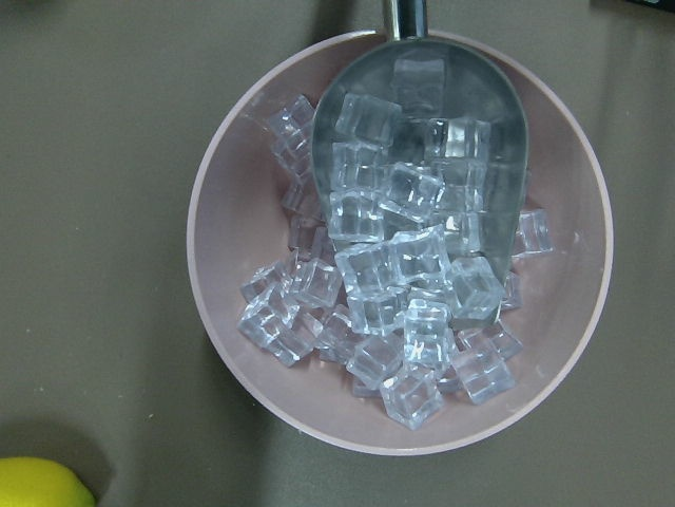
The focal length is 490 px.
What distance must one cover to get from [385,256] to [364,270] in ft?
0.043

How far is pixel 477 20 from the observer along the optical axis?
335 millimetres

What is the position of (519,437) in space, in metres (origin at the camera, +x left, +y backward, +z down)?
(-0.124, -0.336, 0.128)

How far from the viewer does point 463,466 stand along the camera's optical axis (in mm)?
335

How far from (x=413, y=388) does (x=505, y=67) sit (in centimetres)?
16.8

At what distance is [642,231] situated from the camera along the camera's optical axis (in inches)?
13.29

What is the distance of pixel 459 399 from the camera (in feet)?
0.859

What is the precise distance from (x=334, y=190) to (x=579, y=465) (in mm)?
261

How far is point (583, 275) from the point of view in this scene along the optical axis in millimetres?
250

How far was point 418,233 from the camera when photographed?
0.777 ft

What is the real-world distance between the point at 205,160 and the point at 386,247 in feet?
0.319

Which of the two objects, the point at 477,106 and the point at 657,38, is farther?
the point at 657,38

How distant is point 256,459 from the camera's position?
0.331 metres

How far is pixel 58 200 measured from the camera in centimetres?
32.9

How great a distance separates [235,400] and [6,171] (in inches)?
8.61

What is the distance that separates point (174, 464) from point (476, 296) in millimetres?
234

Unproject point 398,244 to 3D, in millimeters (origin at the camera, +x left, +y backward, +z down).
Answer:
(-29, -239, -4)

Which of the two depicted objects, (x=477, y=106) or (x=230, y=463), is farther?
(x=230, y=463)

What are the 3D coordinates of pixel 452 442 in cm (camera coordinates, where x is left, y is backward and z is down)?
(-5.5, -23.5, 9.2)

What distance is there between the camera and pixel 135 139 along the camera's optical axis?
33.0cm

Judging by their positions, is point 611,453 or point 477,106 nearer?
point 477,106
